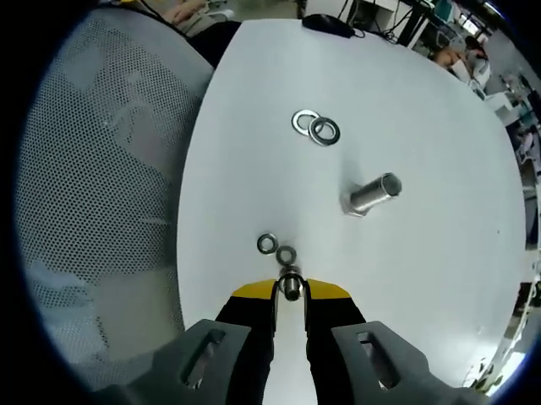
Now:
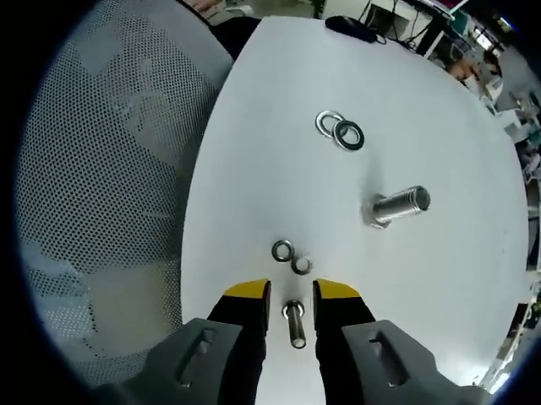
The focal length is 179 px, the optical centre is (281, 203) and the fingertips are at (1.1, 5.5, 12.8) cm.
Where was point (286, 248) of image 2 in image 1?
[270, 241]
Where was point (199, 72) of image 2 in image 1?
[181, 83]
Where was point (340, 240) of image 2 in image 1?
[320, 230]
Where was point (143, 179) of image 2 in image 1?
[136, 186]
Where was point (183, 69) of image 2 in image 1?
[165, 81]
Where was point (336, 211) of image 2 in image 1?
[314, 203]
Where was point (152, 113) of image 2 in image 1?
[140, 124]
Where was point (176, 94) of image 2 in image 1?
[161, 105]
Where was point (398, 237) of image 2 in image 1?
[380, 225]
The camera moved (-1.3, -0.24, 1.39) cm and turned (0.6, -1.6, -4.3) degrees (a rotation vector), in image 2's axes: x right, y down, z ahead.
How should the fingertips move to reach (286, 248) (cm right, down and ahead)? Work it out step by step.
Same point in image 1: (270, 241)
Lens distortion: too large to triangulate
Depth by eye ≈ 15.8 cm
Right of the camera = (x − centre x) × depth / focal length = (286 − 281) × 15.8 / 179 = 0.4 cm
Down from the camera = (y − centre y) × depth / focal length = (248 − 203) × 15.8 / 179 = 4.0 cm
Offset = (right, down, depth) − fingertips = (0.4, 4.0, 15.8) − (1.1, 5.5, 12.8) = (-0.7, -1.5, 3.0) cm
If I closed now, would that point be between the fingertips? no
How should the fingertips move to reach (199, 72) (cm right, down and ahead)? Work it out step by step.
Same point in image 1: (181, 83)
Lens distortion: too large to triangulate
Depth by eye ≈ 16.8 cm
Right of the camera ≈ -10.7 cm
Down from the camera ≈ -17.0 cm
Offset = (right, down, depth) − fingertips = (-10.7, -17.0, 16.8) − (1.1, 5.5, 12.8) = (-11.8, -22.5, 4.0) cm
If I closed now, would that point be between the fingertips? no
